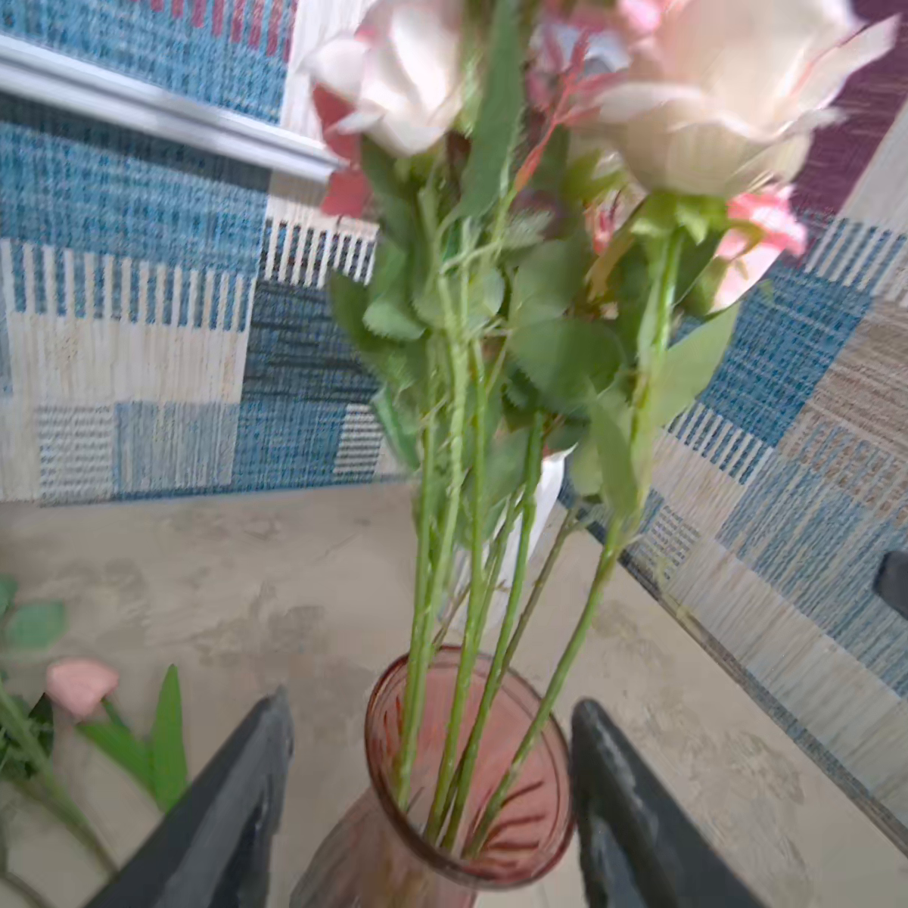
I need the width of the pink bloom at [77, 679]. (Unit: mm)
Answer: 43
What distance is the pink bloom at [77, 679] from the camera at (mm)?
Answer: 371
